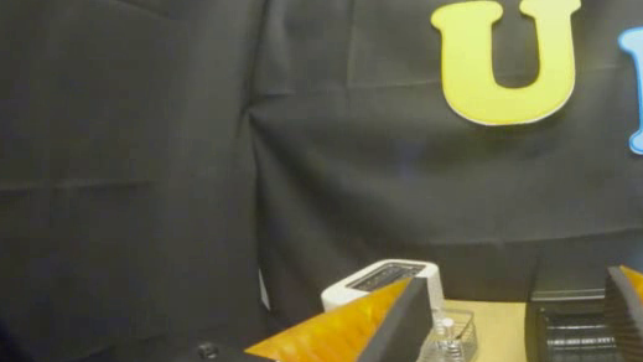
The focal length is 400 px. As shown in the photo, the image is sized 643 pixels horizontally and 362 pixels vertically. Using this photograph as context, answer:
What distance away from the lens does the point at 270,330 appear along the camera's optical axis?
3.636 ft

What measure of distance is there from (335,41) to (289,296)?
0.82 m

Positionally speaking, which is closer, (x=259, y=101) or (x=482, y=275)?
(x=482, y=275)

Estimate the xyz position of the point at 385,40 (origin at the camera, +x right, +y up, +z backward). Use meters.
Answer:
(0.150, 0.401, -0.942)

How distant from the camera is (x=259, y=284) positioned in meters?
1.06

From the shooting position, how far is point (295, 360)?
10.7 cm

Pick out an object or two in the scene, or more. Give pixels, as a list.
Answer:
- small clear glass jar (449, 344)
- white toaster (382, 277)

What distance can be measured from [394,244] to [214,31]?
2.437 feet

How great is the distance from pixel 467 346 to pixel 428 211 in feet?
1.28

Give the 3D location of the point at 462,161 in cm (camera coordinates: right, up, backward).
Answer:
(31.4, 4.7, -84.3)

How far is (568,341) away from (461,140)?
536 mm

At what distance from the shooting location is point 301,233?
1.09 m

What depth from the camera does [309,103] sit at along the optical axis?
3.384 feet

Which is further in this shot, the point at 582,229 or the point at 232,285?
the point at 232,285

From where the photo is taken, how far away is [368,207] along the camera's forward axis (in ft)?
3.21

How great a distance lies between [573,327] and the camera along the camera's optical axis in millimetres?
531

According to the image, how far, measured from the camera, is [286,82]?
1058 mm

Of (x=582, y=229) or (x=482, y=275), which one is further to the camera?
(x=482, y=275)
